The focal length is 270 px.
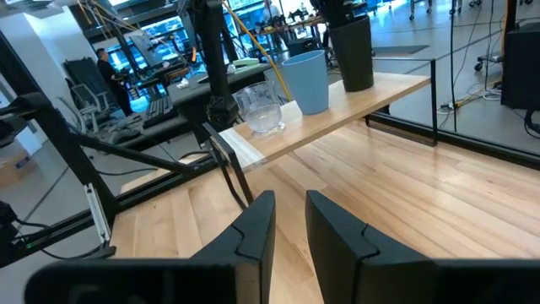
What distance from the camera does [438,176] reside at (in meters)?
0.486

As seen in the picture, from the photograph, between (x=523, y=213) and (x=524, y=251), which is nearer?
(x=524, y=251)

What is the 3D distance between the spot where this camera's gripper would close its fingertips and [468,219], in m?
0.404

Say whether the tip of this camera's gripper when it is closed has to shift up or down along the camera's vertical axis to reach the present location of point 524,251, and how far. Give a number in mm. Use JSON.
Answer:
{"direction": "down", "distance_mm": 100}

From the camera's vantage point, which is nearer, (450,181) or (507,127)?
(450,181)

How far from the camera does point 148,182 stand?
31.33 inches

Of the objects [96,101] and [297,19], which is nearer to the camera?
[96,101]

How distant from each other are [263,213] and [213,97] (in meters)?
0.672

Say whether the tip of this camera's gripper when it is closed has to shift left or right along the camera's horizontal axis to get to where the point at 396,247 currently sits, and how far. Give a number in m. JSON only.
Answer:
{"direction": "right", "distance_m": 0.019}

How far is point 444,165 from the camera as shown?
1.668 ft

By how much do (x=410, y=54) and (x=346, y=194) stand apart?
11.818 ft

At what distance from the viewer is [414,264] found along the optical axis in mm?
44

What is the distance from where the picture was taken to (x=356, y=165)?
595 millimetres

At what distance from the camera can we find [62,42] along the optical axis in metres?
3.774

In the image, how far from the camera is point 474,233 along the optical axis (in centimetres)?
37.0

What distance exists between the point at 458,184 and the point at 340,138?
30.9 cm

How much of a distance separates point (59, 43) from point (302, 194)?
4648mm

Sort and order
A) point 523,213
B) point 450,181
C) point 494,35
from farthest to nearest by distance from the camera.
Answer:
point 494,35
point 450,181
point 523,213

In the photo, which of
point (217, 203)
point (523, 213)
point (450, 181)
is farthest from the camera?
point (217, 203)

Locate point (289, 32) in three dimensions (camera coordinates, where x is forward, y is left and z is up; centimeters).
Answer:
(413.2, -32.9, 183.1)

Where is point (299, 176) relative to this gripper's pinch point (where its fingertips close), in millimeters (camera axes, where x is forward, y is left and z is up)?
(515, -60, -35)

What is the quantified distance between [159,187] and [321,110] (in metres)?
0.500

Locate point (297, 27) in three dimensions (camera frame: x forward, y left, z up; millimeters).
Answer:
(4099, -440, 1893)

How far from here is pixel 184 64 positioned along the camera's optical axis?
3.277m

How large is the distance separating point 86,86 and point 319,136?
396.7 centimetres

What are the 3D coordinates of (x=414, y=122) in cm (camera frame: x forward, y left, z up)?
(63.3, -34.1, 7.3)

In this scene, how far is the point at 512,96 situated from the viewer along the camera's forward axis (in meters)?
1.918
